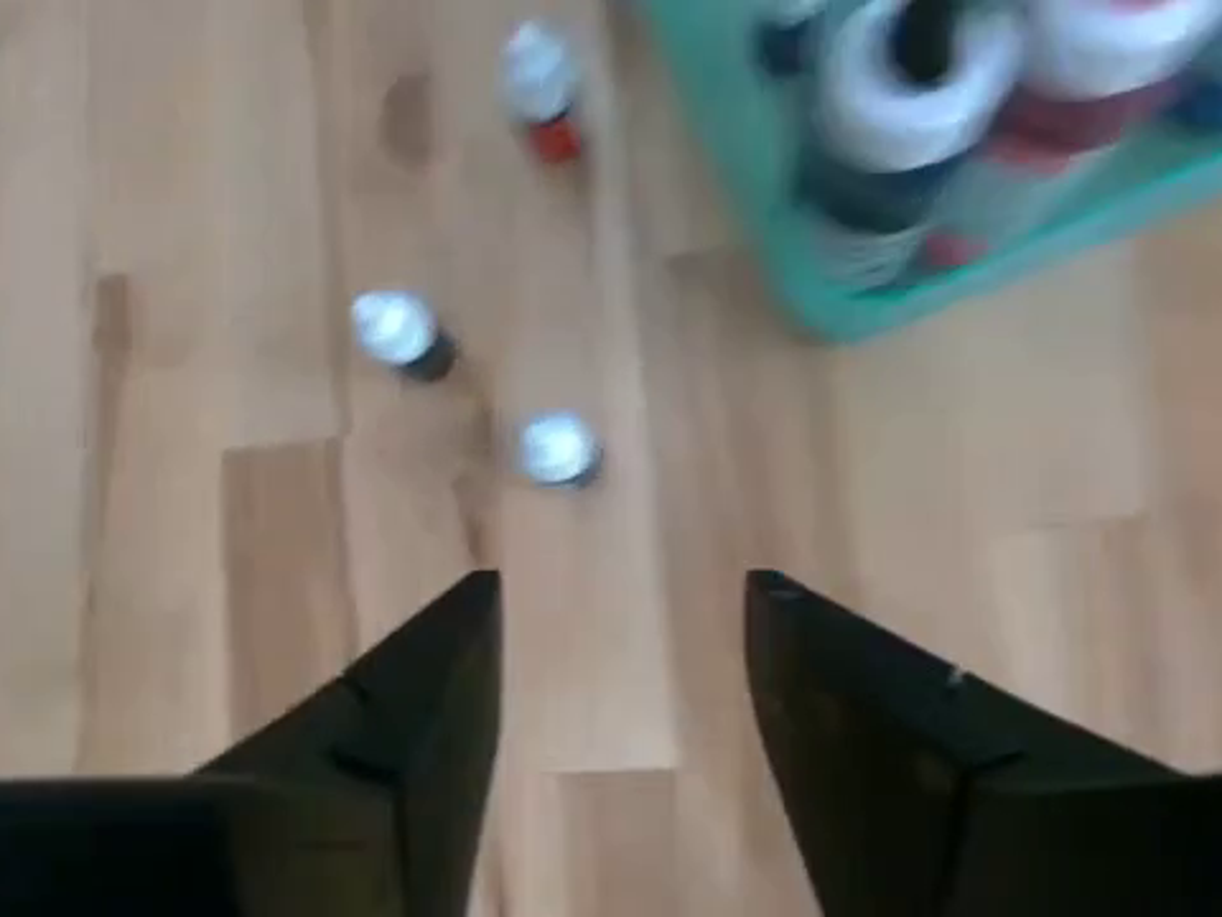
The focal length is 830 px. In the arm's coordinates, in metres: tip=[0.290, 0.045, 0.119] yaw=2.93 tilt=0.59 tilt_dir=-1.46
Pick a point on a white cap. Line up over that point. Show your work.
White cap: at (892, 126)
Spot straight below the gripper: (685, 615)
Gap right in the image ≈ 0.043 m
Gap up in the image ≈ 0.082 m
Image right, in the arm's axes = (cos(yaw), sin(yaw)) = (cos(2.93), sin(2.93)) = (-0.978, 0.210)
Image up, in the arm's axes = (-sin(yaw), cos(yaw)) = (-0.210, -0.978)
Move = gap right · image right + gap up · image up = 0.043 · (-0.978, 0.210) + 0.082 · (-0.210, -0.978) = (-0.059, -0.071) m
Goal = tip + move = (0.290, 0.045) + (-0.059, -0.071) = (0.231, -0.026) m
Length of the move = √((-0.059)² + (-0.071)²) = 0.092 m
Lined up already (within 0.02 m)? 0.092 ≥ 0.02, so no
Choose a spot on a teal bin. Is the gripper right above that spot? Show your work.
Teal bin: at (1169, 169)
Spot straight below the gripper: (685, 615)
Gap right in the image ≈ 0.131 m
Gap up in the image ≈ 0.118 m
Image right, in the arm's axes = (cos(yaw), sin(yaw)) = (cos(2.93), sin(2.93)) = (-0.978, 0.210)
Image up, in the arm's axes = (-sin(yaw), cos(yaw)) = (-0.210, -0.978)
Move = gap right · image right + gap up · image up = 0.131 · (-0.978, 0.210) + 0.118 · (-0.210, -0.978) = (-0.153, -0.088) m
Goal = tip + move = (0.290, 0.045) + (-0.153, -0.088) = (0.137, -0.043) m
Length of the move = √((-0.153)² + (-0.088)²) = 0.177 m
Lined up (within 0.02 m)? 0.177 ≥ 0.02, so no
